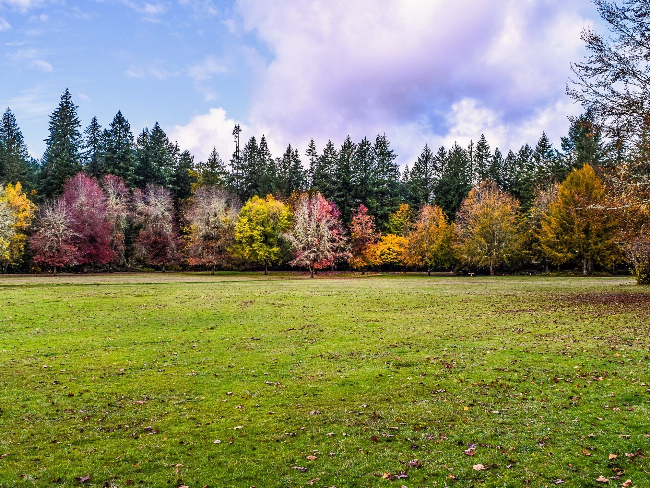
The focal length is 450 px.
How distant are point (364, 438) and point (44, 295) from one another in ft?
94.3

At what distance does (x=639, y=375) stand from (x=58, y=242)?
213ft

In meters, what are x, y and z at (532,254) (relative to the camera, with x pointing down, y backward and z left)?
(1.76, -69.94, -31.24)

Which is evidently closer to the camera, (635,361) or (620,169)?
(635,361)

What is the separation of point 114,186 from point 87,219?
12096mm

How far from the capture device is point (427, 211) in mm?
73712

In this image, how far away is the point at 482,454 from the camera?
6.20m

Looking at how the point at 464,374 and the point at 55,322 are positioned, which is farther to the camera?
the point at 55,322

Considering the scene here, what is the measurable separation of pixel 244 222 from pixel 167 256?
16.0 metres

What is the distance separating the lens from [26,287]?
114 ft

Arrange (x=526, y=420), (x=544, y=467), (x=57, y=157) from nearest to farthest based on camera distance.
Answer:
(x=544, y=467) → (x=526, y=420) → (x=57, y=157)

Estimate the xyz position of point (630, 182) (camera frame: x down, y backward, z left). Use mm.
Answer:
(-2793, -21531, -13963)

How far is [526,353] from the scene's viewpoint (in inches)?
499

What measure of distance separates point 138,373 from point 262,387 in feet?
11.2

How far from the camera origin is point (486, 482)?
5.43 m

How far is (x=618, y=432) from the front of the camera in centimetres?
698

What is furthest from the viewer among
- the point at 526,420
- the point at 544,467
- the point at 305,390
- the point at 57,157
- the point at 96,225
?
the point at 57,157

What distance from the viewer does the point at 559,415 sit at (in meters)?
7.77

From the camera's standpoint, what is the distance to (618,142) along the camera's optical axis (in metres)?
22.0

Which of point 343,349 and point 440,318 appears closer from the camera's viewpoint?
point 343,349

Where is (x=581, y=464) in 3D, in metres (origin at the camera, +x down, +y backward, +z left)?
(2.87, -5.91, -3.31)

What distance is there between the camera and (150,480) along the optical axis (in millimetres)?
5361

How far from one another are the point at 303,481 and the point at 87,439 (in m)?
3.60
